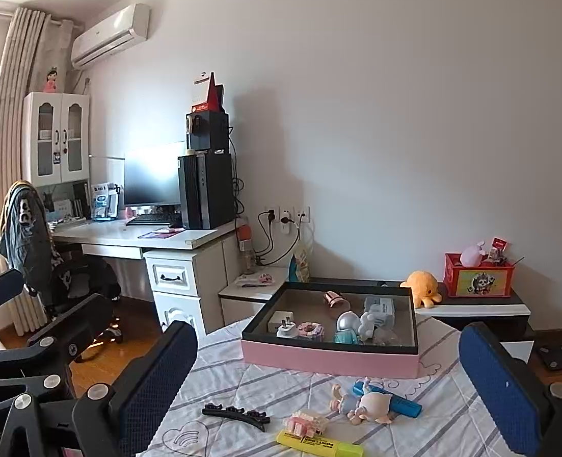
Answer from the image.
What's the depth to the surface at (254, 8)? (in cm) Approximately 158.2 centimeters
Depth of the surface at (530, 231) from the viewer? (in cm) Approximately 129.6 centimeters
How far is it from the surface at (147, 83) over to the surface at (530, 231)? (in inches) Approximately 101.6 inches
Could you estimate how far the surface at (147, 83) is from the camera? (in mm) Approximately 1910 millimeters
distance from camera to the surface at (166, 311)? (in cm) Approximately 144.9 centimeters
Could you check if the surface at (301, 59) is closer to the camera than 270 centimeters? Yes
